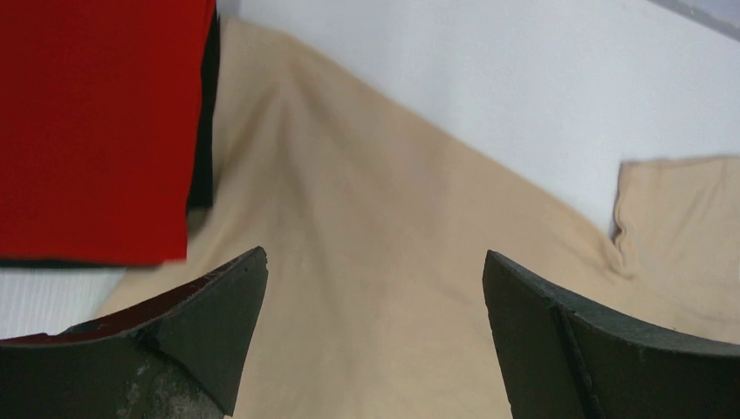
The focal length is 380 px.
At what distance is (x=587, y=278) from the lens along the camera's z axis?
14.04 inches

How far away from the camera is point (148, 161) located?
179mm

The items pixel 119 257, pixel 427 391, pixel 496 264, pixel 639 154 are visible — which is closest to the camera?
pixel 496 264

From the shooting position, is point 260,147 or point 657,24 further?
point 657,24

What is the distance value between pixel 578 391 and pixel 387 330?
0.749ft

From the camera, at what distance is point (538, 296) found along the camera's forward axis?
0.098 meters

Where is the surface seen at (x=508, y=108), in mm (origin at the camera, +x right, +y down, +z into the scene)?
(112, -89, 319)

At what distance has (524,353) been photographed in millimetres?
107

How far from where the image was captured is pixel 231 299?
0.365ft

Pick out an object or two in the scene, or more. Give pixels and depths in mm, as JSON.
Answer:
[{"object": "red shirt", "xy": [96, 122], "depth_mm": 169}]

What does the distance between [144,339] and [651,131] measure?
0.452 metres

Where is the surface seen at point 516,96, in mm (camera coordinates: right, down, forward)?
(119, -99, 320)

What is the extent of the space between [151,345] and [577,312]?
0.091 meters

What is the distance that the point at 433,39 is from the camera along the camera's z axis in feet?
0.964

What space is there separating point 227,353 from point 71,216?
0.393ft

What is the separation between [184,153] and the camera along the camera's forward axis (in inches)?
7.30

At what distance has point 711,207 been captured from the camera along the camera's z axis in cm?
40.5

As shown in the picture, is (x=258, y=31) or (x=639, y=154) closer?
(x=258, y=31)
